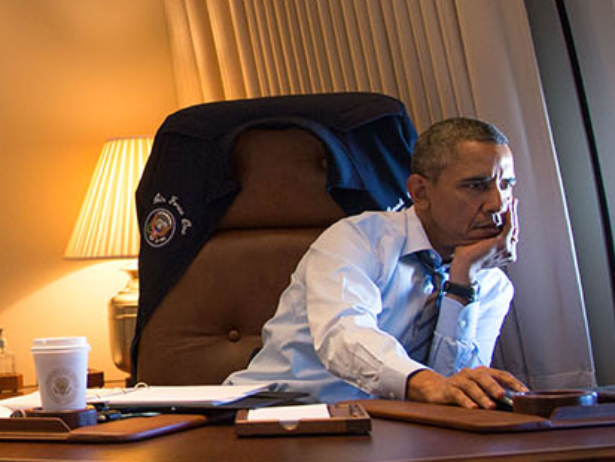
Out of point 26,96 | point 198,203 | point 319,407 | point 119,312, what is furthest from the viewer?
point 26,96

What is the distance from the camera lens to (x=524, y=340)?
2800mm

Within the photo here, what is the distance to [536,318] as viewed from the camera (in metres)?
2.76

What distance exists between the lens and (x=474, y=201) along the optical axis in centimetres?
230

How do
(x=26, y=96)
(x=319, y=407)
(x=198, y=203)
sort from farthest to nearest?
(x=26, y=96), (x=198, y=203), (x=319, y=407)

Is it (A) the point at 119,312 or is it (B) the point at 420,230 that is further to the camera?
(A) the point at 119,312

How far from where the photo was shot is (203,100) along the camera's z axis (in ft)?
11.8

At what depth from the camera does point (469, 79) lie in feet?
9.52

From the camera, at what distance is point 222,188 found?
2.60m

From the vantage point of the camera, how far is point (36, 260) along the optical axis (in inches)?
142

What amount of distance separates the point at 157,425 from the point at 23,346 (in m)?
2.43

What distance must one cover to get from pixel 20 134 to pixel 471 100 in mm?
1603

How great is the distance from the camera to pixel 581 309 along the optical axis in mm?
2718

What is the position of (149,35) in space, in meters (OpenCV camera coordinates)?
(-0.56, -0.69, 3.75)

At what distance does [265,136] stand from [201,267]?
0.36 meters

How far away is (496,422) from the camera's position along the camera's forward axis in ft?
3.82

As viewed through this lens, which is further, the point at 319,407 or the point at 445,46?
the point at 445,46

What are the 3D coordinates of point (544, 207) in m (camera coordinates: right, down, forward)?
(0.61, -0.06, 2.75)

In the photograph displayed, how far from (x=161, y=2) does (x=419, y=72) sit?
3.87 ft

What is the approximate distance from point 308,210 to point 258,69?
3.36 feet

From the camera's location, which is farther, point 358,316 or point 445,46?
point 445,46

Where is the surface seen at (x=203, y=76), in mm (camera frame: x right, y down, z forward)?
(-352, -519, 3589)

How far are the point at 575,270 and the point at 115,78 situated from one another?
5.89ft
